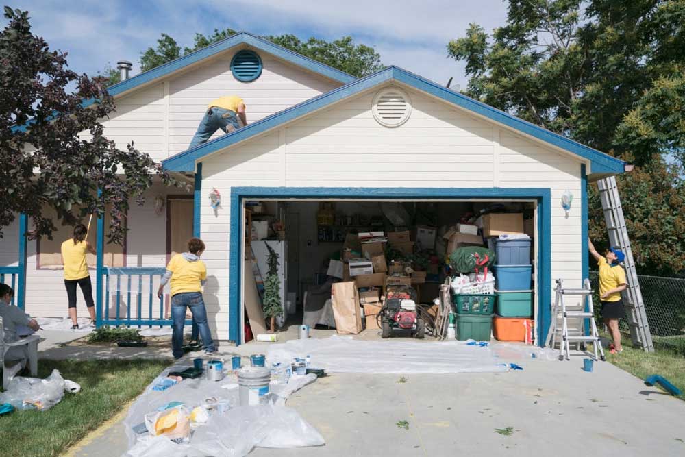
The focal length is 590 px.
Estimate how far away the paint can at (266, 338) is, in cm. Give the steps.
Edges: (255, 337), (277, 337)
Physical span ~ 36.3 cm
Apparent span = 277 - 255 = 22 px
Depth = focal length * physical span / apparent span = 590 * 36.3 / 22 = 973.5 cm
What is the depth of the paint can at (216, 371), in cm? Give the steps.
Edges: (215, 359), (215, 381)
Physical span ~ 25.4 cm
Apparent span = 381 - 359 = 22 px
Depth = focal length * physical span / apparent span = 590 * 25.4 / 22 = 681.2 cm
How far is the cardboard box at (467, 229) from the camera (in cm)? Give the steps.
Edges: (457, 227), (478, 230)
Physical span ~ 39.2 cm
Apparent span = sqrt((478 - 457)**2 + (230 - 227)**2) = 21 px
Depth = focal length * physical span / apparent span = 590 * 39.2 / 21 = 1101.3 cm
